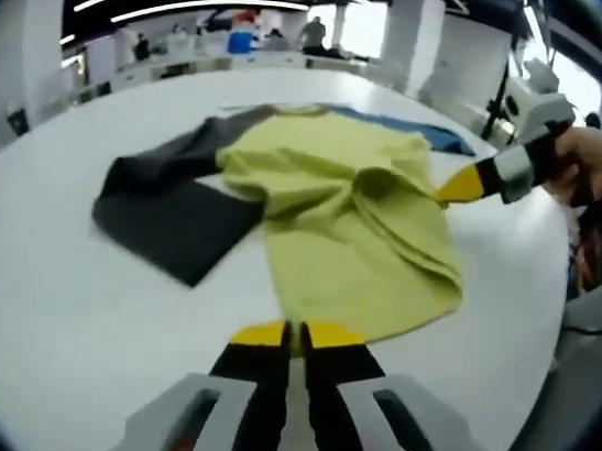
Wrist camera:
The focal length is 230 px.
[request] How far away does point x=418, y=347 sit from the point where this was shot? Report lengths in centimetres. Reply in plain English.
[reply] The camera's distance to point x=418, y=347 comes out to 11.8cm.
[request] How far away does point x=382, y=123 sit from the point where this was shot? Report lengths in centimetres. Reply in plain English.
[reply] The camera's distance to point x=382, y=123 comes out to 39.9cm.
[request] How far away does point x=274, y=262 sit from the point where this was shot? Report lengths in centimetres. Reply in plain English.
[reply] The camera's distance to point x=274, y=262 comes out to 15.3cm.
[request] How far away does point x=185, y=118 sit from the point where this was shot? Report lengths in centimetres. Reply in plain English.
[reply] The camera's distance to point x=185, y=118 comes out to 34.0cm.
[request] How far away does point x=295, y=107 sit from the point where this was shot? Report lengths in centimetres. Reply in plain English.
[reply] The camera's distance to point x=295, y=107 comes out to 40.6cm.
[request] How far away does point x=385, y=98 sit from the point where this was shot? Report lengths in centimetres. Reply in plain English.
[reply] The camera's distance to point x=385, y=98 comes out to 63.6cm.
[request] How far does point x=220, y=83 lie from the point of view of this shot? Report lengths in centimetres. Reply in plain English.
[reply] Relative to the camera, point x=220, y=83 sits at a depth of 57.8cm.
